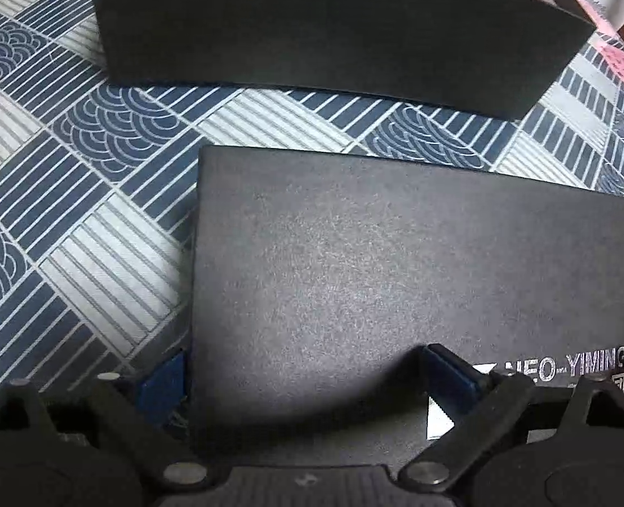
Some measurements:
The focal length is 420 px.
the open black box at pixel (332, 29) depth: 8.6 inches
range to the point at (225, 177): 6.0 inches
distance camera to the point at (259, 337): 5.6 inches
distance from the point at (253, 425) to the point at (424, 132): 9.0 inches
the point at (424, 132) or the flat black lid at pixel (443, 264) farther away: the point at (424, 132)
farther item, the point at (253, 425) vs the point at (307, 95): the point at (307, 95)
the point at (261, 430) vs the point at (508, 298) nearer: the point at (261, 430)
